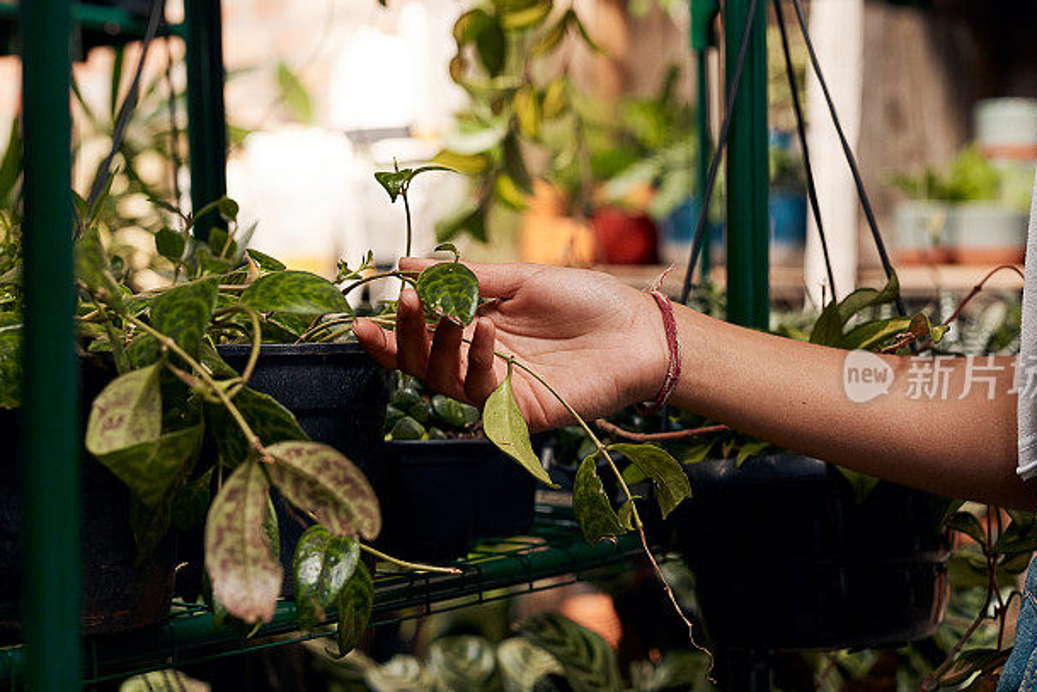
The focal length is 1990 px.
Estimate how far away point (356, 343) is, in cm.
121.0
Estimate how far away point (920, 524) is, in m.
1.438
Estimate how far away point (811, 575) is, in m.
1.406
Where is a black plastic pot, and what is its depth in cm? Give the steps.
Location: (811, 558)
Edges: (668, 524), (944, 582)
Size in the image = √((944 - 668)² + (582 - 524)²) = 282 px
Physical size ≈ 20.0 cm
Distance from the camera = focal length × physical size / size in the image = 1990 × 20.0 / 282 = 141.1 cm
